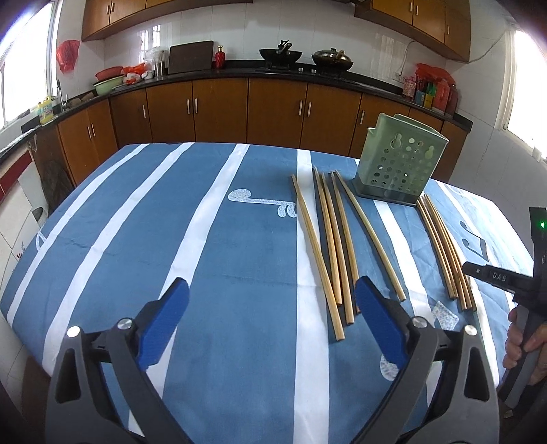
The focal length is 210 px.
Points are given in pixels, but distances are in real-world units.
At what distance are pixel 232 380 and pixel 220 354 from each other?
0.025 m

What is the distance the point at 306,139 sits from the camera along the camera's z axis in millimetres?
1362

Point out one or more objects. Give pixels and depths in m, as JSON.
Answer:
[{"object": "green perforated utensil holder", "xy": [401, 162], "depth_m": 0.270}, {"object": "table", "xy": [137, 219], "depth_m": 0.241}]

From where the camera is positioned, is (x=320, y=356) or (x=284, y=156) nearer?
(x=320, y=356)

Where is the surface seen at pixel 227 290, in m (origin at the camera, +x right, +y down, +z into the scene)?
(-0.042, 0.063, 0.185)

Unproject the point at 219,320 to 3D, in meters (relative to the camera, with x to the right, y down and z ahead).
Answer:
(-0.045, 0.083, 0.163)

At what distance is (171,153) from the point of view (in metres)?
0.383

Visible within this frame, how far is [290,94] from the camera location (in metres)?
1.146

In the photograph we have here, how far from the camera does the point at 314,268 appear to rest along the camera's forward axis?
0.211 m

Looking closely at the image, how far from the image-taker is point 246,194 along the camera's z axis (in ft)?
0.974

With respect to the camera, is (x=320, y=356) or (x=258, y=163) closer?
(x=320, y=356)

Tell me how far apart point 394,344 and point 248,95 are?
1401 mm

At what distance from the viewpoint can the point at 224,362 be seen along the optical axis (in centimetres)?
13.6

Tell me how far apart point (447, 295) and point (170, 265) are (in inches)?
12.95

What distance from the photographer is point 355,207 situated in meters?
0.292

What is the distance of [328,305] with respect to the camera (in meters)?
0.181

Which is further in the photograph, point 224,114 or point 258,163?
point 224,114

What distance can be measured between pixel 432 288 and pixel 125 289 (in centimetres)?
34.5
